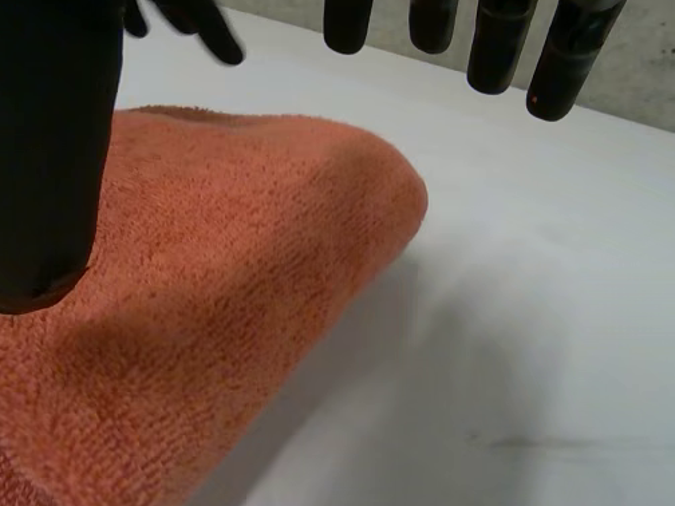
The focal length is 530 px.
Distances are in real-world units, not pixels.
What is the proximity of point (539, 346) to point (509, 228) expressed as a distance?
103 millimetres

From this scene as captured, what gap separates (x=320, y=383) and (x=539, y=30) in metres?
0.547

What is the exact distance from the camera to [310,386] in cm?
20.0

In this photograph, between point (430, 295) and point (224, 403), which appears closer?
point (224, 403)

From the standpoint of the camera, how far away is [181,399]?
13.9 cm

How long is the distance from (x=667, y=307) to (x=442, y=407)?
0.504 ft

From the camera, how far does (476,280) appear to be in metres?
0.270

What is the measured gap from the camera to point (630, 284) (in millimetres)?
288

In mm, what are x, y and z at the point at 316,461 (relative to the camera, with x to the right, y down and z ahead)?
(-7, 68, 174)

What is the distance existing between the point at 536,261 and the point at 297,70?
14.06 inches

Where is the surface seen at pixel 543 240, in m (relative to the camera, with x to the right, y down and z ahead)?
(0.122, -0.008, 0.314)

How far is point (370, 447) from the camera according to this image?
18.1 centimetres

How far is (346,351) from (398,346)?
0.023 meters

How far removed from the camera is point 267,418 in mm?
185

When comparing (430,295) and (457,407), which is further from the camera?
(430,295)

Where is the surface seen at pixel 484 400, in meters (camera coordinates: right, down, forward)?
(0.056, 0.057, 0.205)

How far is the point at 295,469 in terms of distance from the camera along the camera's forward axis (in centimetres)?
17.1

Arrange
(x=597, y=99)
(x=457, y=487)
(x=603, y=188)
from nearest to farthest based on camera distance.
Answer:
(x=457, y=487), (x=603, y=188), (x=597, y=99)

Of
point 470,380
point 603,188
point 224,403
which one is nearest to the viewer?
point 224,403

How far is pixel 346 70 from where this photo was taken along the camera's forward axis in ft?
1.894

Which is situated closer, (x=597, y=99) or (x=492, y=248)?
(x=492, y=248)

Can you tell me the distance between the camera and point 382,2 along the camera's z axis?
677 millimetres

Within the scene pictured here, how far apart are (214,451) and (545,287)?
19.9 cm
